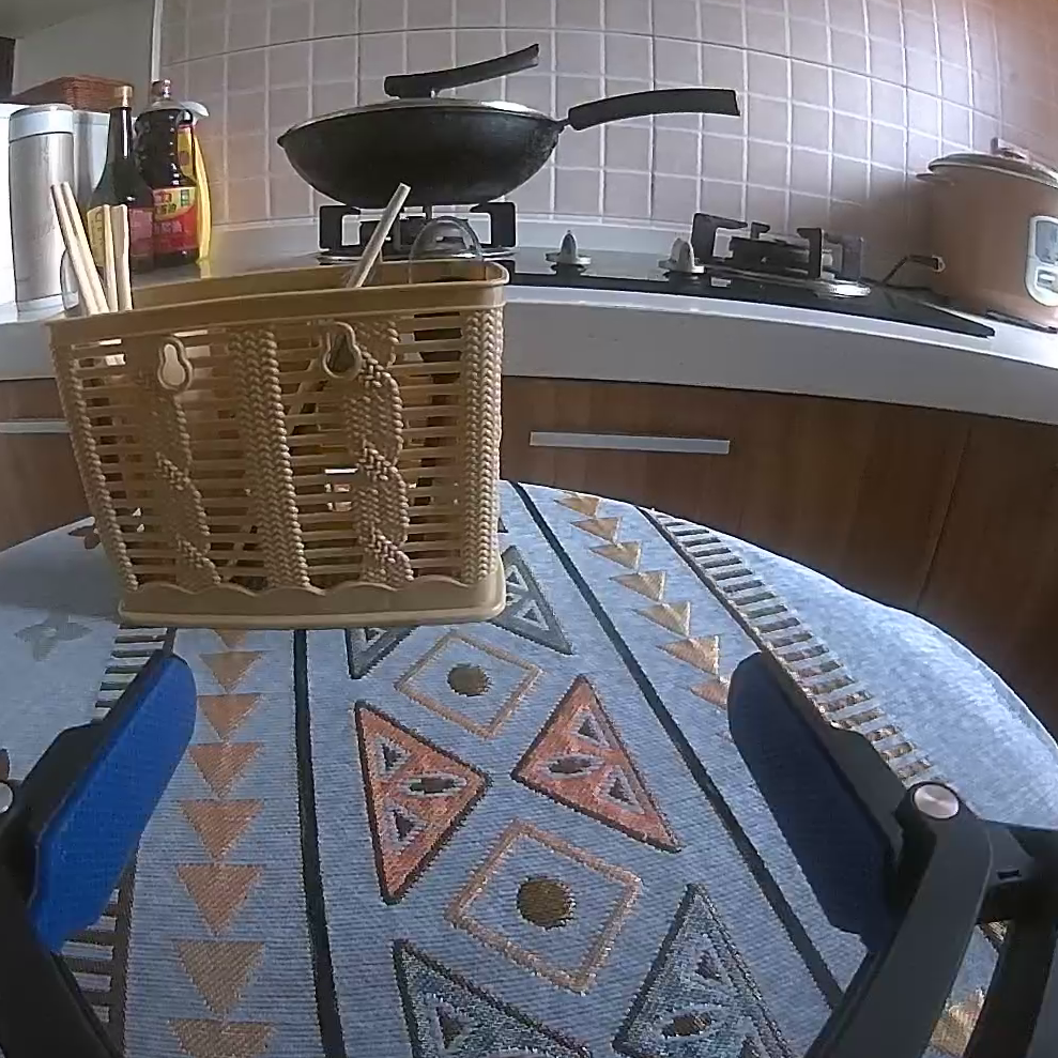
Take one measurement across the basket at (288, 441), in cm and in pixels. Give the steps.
Physical size ≈ 15.8 cm
Edge pixels: (275, 272), (297, 626)
Apparent size = sqrt((297 - 275)^2 + (626 - 272)^2) = 355 px
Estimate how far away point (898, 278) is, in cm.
76.2
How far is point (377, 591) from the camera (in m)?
0.274
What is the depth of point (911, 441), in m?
0.425
